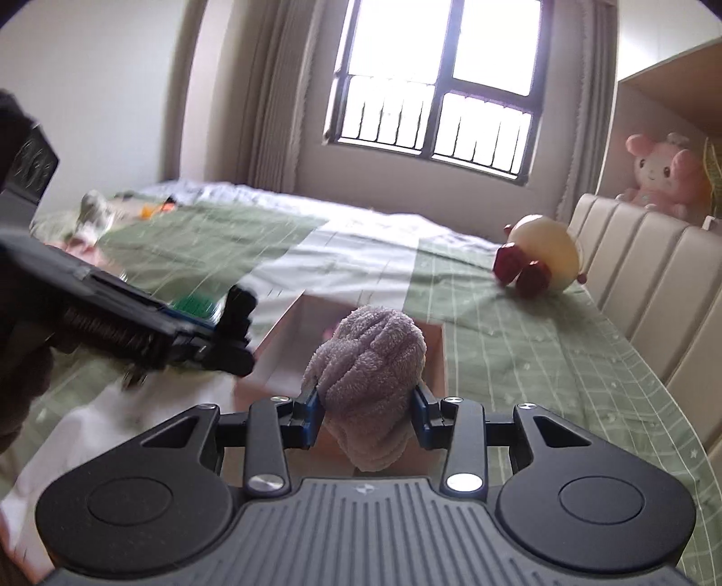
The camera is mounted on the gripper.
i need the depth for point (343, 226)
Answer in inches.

42.1 inches.

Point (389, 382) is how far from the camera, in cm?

11.5 centimeters.

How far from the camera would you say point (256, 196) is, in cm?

133.3 centimeters.

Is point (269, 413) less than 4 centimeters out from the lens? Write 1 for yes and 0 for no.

0

